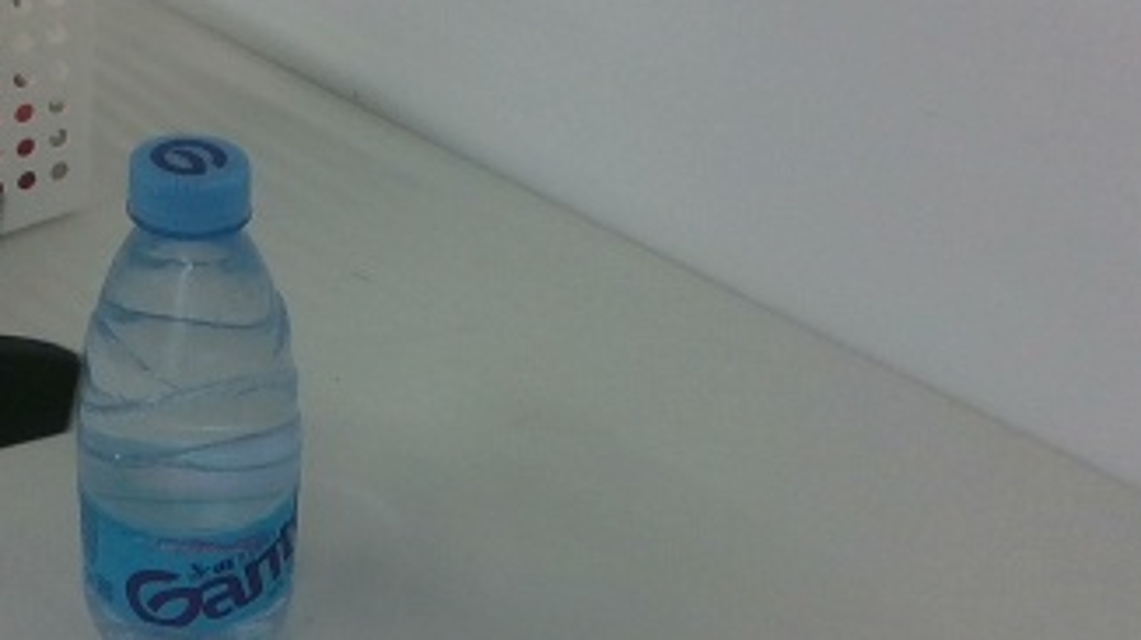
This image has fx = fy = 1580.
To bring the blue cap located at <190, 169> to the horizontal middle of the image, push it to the right.
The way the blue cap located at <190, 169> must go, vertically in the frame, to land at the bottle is down.
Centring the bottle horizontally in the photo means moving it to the right.
